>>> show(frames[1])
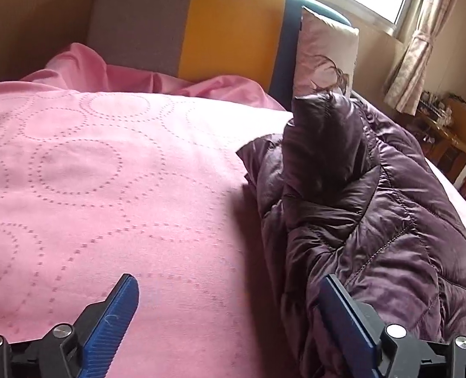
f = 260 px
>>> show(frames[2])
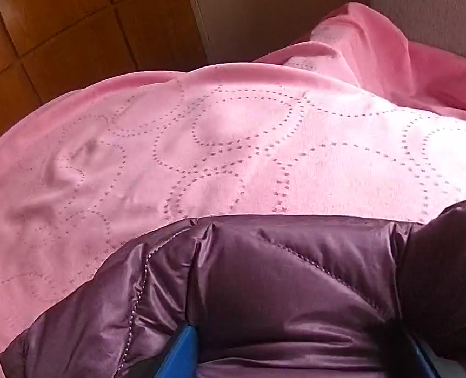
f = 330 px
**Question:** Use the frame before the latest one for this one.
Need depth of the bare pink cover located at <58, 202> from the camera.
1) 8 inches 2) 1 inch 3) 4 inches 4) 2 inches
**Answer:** 1

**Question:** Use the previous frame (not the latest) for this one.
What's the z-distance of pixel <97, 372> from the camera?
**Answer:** 2 inches.

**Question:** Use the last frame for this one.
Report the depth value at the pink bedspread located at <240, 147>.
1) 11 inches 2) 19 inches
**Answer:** 1

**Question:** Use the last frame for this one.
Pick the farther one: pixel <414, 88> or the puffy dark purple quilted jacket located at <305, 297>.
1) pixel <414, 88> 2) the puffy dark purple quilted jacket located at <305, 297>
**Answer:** 1

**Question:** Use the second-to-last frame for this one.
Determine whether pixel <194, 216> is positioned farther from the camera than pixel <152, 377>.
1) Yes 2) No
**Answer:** 1

